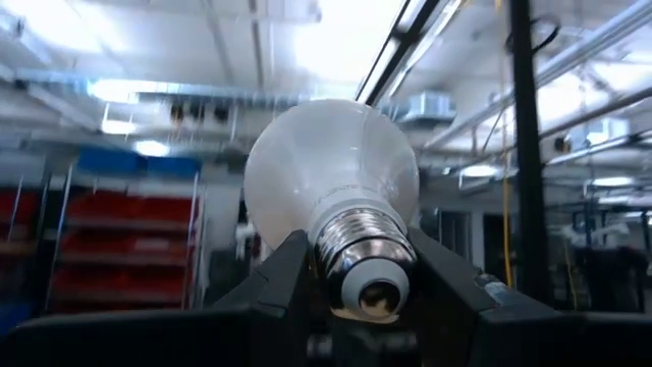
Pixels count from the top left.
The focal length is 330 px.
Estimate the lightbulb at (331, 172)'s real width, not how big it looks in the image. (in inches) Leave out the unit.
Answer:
2.8
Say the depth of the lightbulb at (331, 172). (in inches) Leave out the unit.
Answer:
4.7
